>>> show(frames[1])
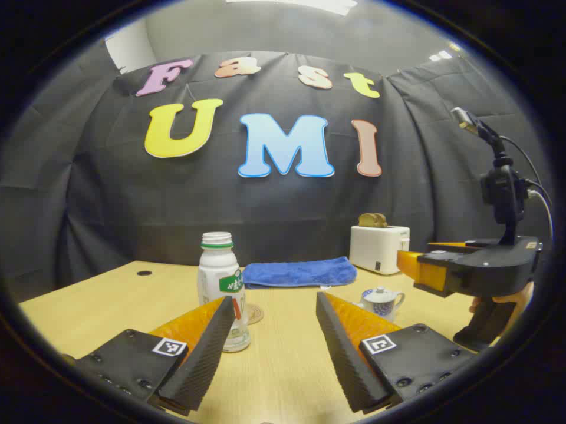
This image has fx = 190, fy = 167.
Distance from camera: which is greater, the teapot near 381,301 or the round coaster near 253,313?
The round coaster.
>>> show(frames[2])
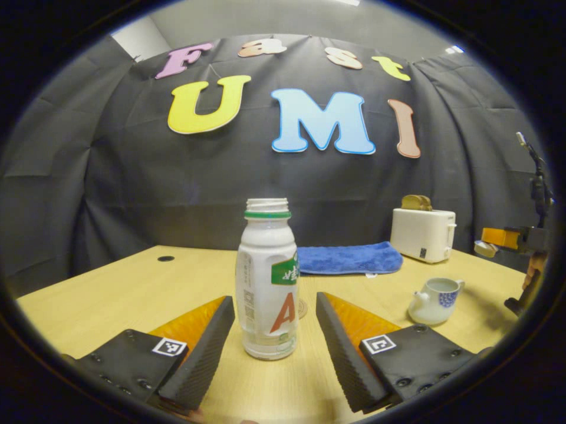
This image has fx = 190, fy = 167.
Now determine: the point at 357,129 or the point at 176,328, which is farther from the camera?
The point at 357,129.
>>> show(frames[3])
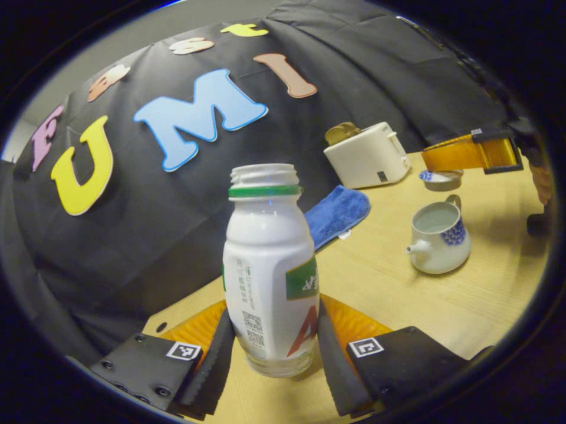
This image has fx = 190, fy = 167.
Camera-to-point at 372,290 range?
Around 21.3 centimeters.
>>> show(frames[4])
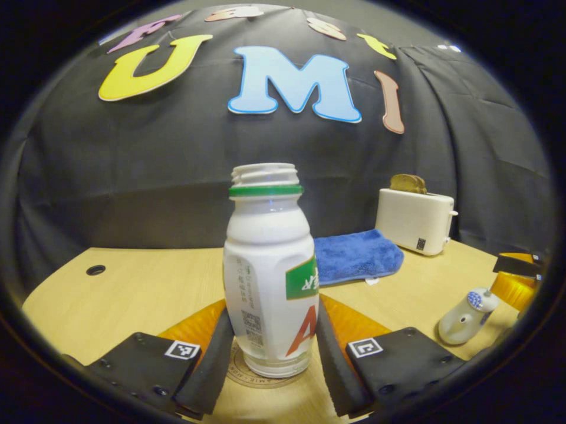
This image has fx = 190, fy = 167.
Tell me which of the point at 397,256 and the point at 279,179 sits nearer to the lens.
The point at 279,179.
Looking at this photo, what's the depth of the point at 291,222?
Around 9.1 centimeters.
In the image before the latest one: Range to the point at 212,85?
Around 45.8 centimeters.
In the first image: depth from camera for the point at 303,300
Around 40.9 centimeters.
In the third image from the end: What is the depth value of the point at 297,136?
Around 58.9 centimeters.
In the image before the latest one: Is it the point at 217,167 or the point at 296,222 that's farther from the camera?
The point at 217,167.
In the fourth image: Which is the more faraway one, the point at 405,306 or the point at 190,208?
The point at 190,208.
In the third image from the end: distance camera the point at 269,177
Around 60.7 centimeters.
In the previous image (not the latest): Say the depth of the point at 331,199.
Around 52.8 centimeters.
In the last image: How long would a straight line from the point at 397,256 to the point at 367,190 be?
Around 26.3 centimeters.
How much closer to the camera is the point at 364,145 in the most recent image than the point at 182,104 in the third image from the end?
9.5 centimeters.
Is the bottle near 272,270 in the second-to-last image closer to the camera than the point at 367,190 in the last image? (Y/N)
Y.
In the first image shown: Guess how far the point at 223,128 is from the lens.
Around 67.0 centimeters.
